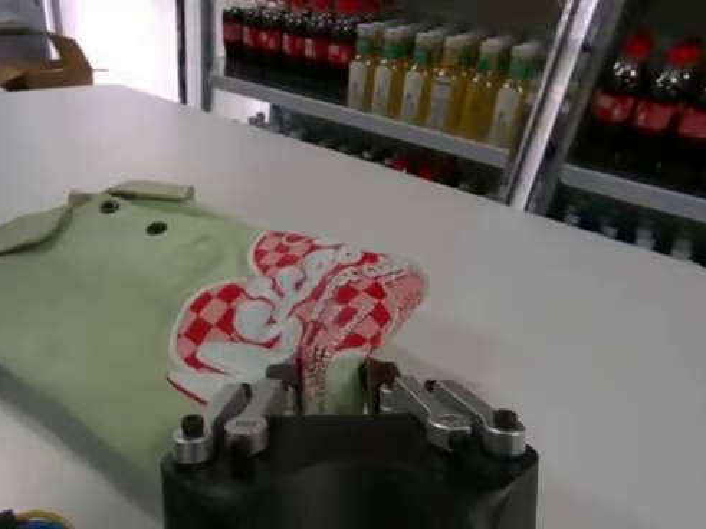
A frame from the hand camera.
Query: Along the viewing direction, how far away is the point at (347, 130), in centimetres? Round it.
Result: Approximately 146 centimetres.
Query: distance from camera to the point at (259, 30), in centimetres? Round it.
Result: 124 centimetres, roughly.
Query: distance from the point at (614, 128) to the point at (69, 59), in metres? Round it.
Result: That's roughly 2.69 metres.
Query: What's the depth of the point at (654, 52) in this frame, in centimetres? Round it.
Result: Roughly 91 centimetres from the viewpoint.
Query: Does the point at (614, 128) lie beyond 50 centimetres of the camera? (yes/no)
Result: Yes.
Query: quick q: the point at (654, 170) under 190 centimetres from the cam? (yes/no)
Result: Yes.
